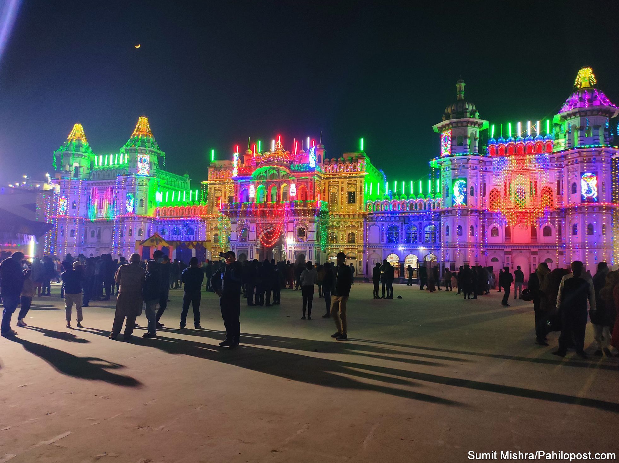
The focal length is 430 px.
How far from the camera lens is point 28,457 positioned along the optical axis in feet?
12.0

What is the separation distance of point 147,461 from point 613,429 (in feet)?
14.8

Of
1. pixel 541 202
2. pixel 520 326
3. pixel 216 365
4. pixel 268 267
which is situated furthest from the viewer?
pixel 541 202

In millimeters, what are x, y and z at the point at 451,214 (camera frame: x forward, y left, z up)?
(39377, -12848, 1529)

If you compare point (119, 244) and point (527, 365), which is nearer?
point (527, 365)

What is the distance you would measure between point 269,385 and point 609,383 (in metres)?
4.83

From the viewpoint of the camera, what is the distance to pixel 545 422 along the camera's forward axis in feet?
15.2

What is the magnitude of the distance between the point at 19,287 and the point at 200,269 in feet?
13.4

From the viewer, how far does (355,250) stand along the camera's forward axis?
45.4m

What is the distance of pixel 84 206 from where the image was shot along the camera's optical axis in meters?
54.5

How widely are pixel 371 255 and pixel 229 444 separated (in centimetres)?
4181

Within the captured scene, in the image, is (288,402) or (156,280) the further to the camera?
(156,280)

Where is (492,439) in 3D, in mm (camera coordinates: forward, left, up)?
(4156, -1753, -1990)

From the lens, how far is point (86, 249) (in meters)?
53.8

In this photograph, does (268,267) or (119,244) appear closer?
(268,267)

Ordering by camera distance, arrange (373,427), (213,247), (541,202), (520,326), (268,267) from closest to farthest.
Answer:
1. (373,427)
2. (520,326)
3. (268,267)
4. (541,202)
5. (213,247)

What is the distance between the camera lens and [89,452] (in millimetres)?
3775

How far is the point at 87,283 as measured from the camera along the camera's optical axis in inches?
593

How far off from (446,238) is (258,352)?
3461cm

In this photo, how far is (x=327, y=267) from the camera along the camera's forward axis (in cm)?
1379

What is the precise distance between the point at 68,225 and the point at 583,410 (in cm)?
5903

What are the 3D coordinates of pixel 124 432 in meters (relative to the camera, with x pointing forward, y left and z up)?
(4.22, 1.81, -1.96)

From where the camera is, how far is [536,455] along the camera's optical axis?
3.88 meters
